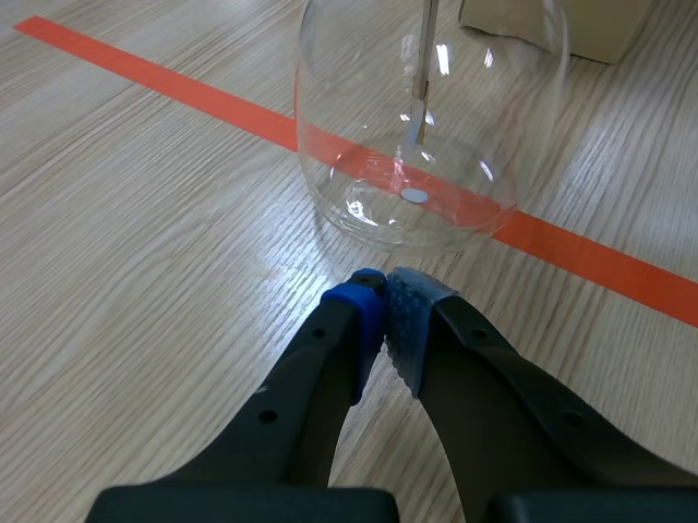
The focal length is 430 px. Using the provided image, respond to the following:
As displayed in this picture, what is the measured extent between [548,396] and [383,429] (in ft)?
0.209

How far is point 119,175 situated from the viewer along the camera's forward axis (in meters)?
0.211

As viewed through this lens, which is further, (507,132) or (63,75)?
(63,75)

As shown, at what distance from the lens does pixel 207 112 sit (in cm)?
23.5

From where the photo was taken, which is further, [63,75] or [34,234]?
[63,75]

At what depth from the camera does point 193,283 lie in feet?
0.570

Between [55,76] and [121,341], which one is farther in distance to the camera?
[55,76]

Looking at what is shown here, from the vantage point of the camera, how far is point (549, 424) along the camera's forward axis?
0.266ft

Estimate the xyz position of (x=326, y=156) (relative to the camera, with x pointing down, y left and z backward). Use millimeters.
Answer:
(-56, 13, -209)

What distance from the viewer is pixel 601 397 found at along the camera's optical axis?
0.140 metres

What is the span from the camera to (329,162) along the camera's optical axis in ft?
0.677

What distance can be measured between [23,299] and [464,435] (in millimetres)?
179

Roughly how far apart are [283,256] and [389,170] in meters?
0.066

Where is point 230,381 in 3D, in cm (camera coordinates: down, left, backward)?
(3.9, 4.3, -15.0)

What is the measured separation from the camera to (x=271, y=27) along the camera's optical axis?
0.279m

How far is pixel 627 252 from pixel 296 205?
14.0cm

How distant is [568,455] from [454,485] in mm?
65

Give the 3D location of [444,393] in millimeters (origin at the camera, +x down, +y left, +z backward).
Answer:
(35, -26, -122)

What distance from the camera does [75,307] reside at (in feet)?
0.560

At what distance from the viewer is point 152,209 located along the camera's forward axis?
0.648 ft

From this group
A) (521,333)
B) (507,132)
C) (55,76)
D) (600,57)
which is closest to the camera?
(521,333)

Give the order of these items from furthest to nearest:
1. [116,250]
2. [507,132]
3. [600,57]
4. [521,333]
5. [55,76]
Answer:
[55,76] → [600,57] → [507,132] → [116,250] → [521,333]

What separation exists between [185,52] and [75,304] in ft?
0.594
